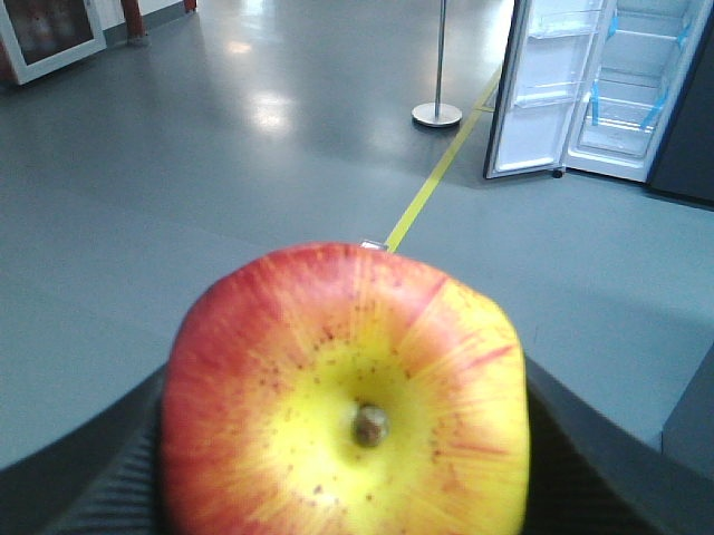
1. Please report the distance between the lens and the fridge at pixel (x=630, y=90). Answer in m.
2.58
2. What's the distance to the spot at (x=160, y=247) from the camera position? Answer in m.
2.11
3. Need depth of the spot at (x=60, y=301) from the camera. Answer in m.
1.88
